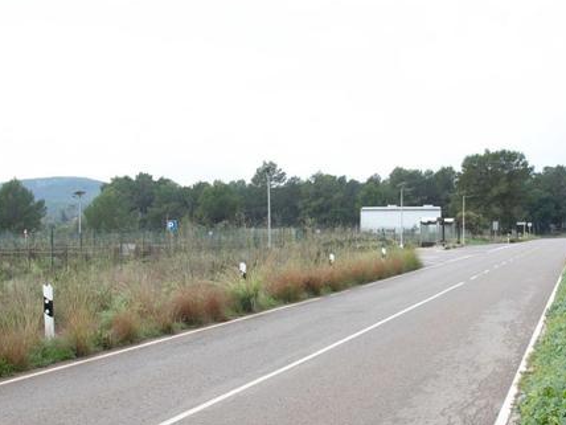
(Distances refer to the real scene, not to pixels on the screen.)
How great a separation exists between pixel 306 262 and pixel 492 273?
9.47 m

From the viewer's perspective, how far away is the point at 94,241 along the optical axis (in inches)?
1063

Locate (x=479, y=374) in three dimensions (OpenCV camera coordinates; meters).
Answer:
(2.65, 2.19, 8.12)

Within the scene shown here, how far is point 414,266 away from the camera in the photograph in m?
29.3

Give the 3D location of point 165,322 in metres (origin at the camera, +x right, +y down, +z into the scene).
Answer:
(-2.35, 2.21, 12.03)

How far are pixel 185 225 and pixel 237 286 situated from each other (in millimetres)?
6924

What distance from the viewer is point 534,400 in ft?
19.9

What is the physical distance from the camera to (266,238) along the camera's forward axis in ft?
81.6

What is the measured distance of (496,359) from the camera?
8.98 m

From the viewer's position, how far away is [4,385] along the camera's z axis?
25.9 ft

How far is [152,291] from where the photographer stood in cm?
1290

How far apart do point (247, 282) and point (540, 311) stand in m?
7.07

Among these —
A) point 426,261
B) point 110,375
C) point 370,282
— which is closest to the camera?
point 110,375

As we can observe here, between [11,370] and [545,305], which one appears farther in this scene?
[545,305]

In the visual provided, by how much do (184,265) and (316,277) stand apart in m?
4.20

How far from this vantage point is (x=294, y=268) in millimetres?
18357

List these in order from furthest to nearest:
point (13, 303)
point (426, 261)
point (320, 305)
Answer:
point (426, 261) > point (320, 305) > point (13, 303)

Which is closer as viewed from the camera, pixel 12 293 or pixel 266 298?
pixel 12 293

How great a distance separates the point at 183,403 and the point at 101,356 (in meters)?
3.44

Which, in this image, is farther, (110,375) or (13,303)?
(13,303)

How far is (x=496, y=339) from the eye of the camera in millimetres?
10576

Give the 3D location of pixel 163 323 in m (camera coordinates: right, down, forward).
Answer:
(-2.39, 2.22, 11.97)

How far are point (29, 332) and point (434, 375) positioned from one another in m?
6.15
